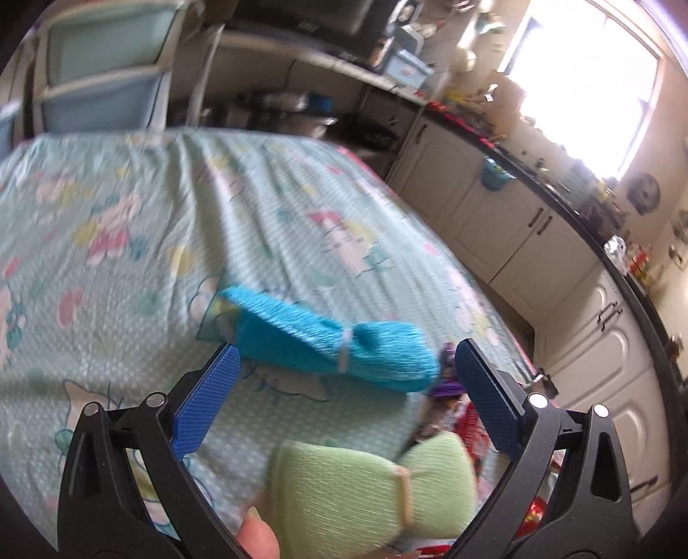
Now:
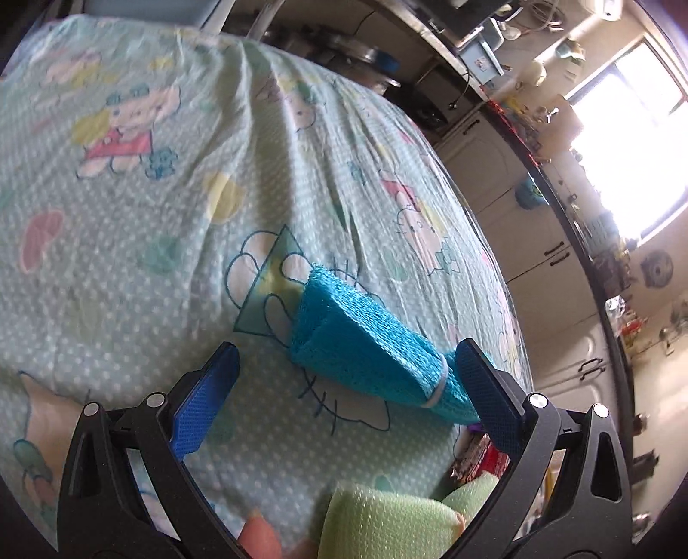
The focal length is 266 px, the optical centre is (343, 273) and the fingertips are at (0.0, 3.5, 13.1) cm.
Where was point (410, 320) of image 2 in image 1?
[340, 315]
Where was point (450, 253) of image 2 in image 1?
[381, 254]
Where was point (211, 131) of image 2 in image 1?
[168, 217]
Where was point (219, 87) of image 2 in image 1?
[168, 181]
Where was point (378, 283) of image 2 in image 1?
[306, 292]
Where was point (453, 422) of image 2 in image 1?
[403, 390]
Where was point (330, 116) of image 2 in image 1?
[260, 176]
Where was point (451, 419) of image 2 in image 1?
[395, 387]
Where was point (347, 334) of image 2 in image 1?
[264, 330]
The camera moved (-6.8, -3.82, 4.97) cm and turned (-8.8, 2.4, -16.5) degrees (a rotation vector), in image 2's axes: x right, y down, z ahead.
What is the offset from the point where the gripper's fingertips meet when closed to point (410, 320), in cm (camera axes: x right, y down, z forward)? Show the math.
Match in image 1: (340, 315)
Lens distortion: small
Without the rotation = (340, 315) rotated by (8.8, -2.4, 16.5) degrees = (323, 270)
Parallax in x = 323 - 410 = -87 px
Pixels from centre = 323 - 343 = -20 px
Depth = (focal length × move right - pixels from centre × move ahead) / parallax = (266 × (-6.8) - (-20) × 4.97) / (-87) = (-1808.8 - (-99.4)) / (-87) = -1709.4 / (-87) = 19.6 cm
Right of the camera ≈ 5.1 cm
Down from the camera ≈ 3.6 cm
From the fingertips = (right, down, depth) - fingertips = (5.1, 3.6, 19.6) - (0.0, 3.5, 13.1) = (5.1, 0.1, 6.5) cm
Between the fingers? no
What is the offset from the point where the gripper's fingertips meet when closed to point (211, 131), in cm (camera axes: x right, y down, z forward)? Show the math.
Match in image 1: (168, 217)
Lens distortion: too large to triangulate
Depth ≈ 16.1 cm
Right of the camera ≈ -9.9 cm
Down from the camera ≈ -10.7 cm
From the fingertips = (right, down, depth) - fingertips = (-9.9, -10.7, 16.1) - (0.0, 3.5, 13.1) = (-9.9, -14.2, 3.0) cm
Between the fingers? no
